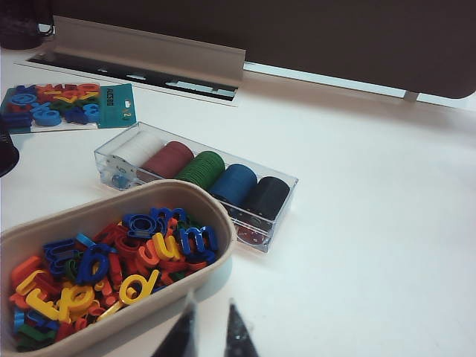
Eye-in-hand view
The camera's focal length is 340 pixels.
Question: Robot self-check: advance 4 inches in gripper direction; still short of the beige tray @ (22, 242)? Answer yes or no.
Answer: Yes.

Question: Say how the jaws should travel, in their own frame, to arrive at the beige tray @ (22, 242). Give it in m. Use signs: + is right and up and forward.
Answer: -0.16, -0.10, 0.13

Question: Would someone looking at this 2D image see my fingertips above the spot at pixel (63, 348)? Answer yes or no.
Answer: Yes.

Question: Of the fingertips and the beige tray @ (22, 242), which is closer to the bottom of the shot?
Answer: The fingertips.

